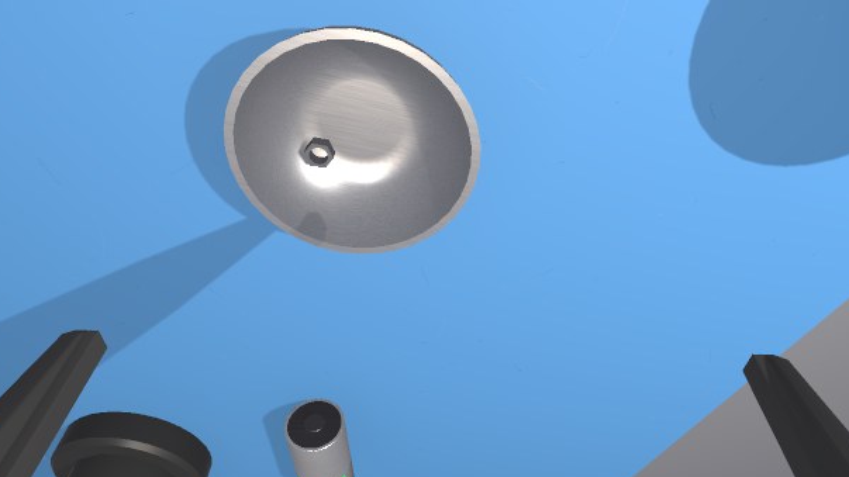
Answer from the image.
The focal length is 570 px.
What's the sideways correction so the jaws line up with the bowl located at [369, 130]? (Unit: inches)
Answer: left: 1.0
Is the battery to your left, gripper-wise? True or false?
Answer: True
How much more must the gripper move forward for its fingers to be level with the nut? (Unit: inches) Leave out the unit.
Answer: 5.0
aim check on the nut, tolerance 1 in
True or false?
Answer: False
